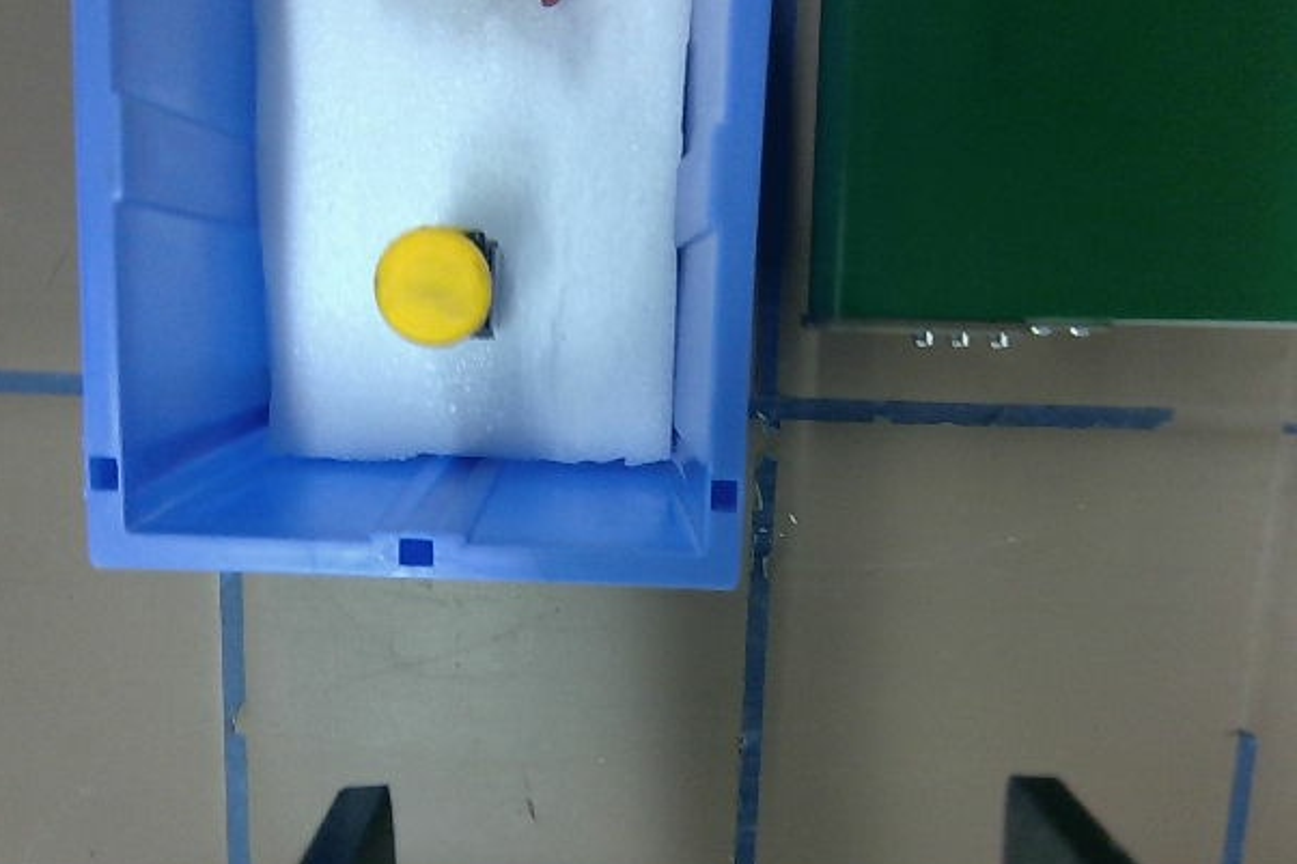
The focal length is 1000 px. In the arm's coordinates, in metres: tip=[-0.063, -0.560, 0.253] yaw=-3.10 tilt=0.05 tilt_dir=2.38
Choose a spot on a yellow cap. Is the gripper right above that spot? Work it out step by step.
Yellow cap: pixel (431, 283)
Where the gripper would land: (638, 554)
Gap right in the picture ~ -0.064 m
Gap up in the picture ~ 0.087 m
Picture right, in the arm's axes = (cos(yaw), sin(yaw)) = (cos(-3.10), sin(-3.10)) = (-0.999, -0.042)
Picture up, in the arm's axes = (-sin(yaw), cos(yaw)) = (0.042, -0.999)
Move = gap right * picture right + gap up * picture up = -0.064 * (-0.999, -0.042) + 0.087 * (0.042, -0.999) = (0.068, -0.084) m
Goal = tip + move = (-0.063, -0.560) + (0.068, -0.084) = (0.005, -0.644) m
Length of the move = sqrt(0.068**2 + (-0.084)**2) = 0.108 m
Lined up (within 0.02 m)? 0.108 >= 0.02, so no
